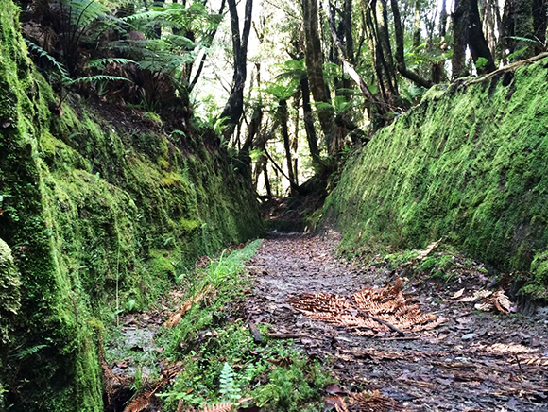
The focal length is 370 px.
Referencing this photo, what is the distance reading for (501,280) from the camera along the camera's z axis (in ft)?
11.4

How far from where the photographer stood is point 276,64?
15797 millimetres

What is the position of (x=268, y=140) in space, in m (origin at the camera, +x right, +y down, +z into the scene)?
(-0.32, -4.23, 23.85)

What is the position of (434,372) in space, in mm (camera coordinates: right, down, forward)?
(967, 1007, 2149)

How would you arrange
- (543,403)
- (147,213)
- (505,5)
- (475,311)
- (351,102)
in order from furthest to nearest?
(351,102) > (505,5) > (147,213) > (475,311) > (543,403)

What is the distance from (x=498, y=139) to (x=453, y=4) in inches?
165

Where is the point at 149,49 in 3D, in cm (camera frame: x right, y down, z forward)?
(-235, -297, 716)

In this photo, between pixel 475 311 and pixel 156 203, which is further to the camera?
pixel 156 203

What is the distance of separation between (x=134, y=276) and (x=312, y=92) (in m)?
11.4

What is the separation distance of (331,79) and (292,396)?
51.7 feet

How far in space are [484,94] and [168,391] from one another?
17.8ft

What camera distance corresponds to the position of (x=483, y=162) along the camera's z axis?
460 centimetres

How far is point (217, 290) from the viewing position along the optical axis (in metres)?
4.17

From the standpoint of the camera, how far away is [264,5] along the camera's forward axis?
70.6 feet

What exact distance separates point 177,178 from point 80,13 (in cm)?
307

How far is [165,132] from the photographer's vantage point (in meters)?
8.22

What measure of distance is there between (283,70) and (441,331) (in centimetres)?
1542

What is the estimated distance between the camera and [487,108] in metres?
5.01

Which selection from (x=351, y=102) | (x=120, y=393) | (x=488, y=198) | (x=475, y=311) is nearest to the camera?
(x=120, y=393)

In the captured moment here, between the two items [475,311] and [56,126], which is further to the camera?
[56,126]

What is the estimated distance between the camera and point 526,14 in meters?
5.76

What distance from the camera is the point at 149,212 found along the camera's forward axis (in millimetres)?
5671

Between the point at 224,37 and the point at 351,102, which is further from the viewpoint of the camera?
the point at 224,37
